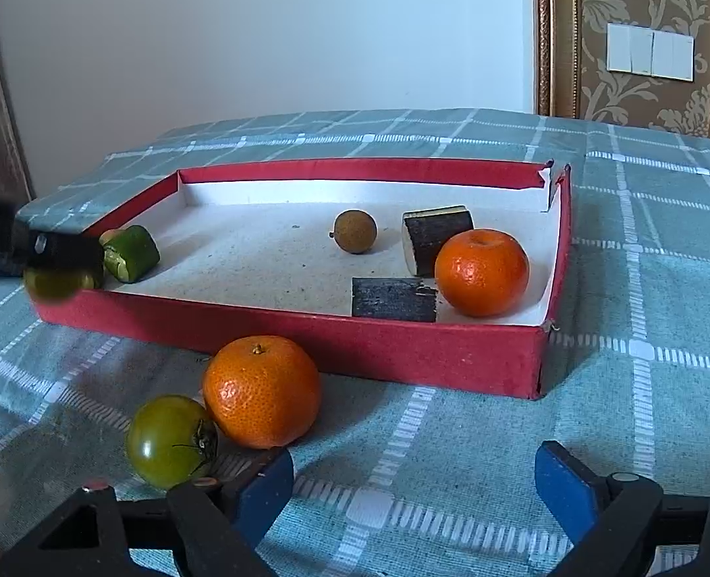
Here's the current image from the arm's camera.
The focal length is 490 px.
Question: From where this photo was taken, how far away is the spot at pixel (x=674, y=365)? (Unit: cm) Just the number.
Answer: 18.0

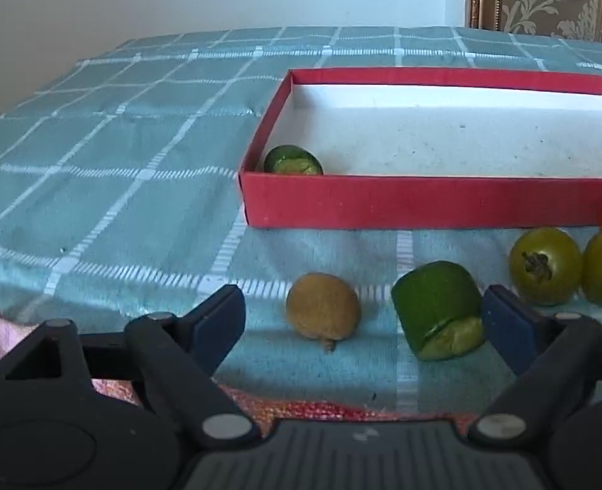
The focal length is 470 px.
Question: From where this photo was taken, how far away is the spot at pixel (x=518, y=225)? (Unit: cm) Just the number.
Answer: 23.0

